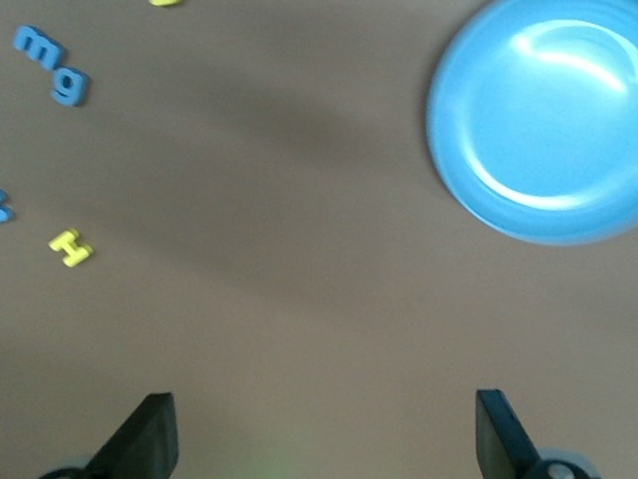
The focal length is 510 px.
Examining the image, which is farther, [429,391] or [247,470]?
[247,470]

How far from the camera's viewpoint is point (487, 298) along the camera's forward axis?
0.453m

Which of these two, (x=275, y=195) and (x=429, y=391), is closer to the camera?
(x=275, y=195)

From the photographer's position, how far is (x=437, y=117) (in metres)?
0.376

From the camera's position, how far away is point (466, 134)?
389 mm

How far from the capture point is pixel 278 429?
22.64 inches

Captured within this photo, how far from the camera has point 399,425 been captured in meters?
0.536

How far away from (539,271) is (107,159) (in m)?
0.402

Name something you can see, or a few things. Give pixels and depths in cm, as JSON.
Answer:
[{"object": "blue plate", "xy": [571, 109], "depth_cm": 36.6}]

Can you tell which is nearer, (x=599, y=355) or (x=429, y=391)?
(x=599, y=355)

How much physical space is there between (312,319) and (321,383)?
7.8 centimetres

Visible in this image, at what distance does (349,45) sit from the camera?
389 mm

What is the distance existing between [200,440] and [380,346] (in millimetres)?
256

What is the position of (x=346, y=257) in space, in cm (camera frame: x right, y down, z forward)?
(2.6, 1.6, 46.8)

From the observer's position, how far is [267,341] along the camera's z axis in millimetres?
527

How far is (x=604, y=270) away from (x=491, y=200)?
122 mm

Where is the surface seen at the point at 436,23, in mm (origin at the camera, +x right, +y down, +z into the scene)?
(88, -163, 368)

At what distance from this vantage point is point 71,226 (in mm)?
519
